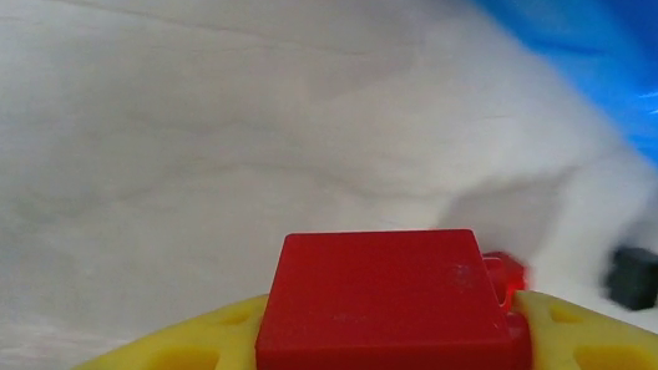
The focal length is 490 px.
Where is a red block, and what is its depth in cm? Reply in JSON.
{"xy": [386, 340], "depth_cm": 7.2}
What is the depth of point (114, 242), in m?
0.153
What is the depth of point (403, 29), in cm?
18.8
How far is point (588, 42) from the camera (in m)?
0.165
